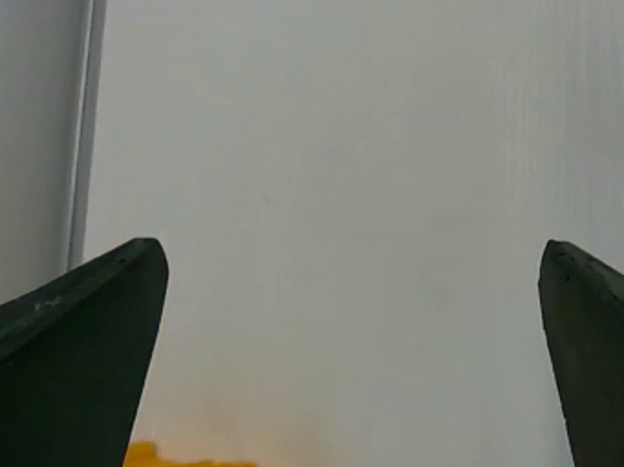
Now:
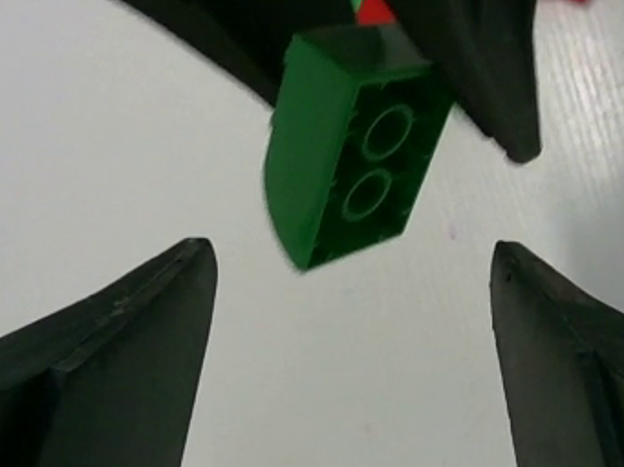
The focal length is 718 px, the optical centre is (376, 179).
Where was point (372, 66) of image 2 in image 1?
moved
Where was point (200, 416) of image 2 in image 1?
[359, 206]
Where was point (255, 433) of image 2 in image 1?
[415, 231]
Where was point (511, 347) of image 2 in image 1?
on the gripper
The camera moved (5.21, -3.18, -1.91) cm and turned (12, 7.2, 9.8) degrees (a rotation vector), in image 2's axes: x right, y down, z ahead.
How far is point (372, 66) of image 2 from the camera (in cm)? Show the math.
In image 1: it moved, so can't triangulate
Depth ≈ 13.1 cm
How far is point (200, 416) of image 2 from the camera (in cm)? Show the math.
In image 1: (359, 206)
Lens distortion: small
Without the rotation = (359, 206) rotated by (-12, -7.2, -9.8) degrees = (284, 371)
Parallax in x = 284 - 200 = 84 px
Pixels from centre = 284 - 376 = -92 px
Depth = (focal length × move right - pixels from centre × move ahead) / parallax = (718 × 5.21 - (-92) × (-1.91)) / 84 = (3740.78 - 175.72) / 84 = 3565.06 / 84 = 42.4 cm
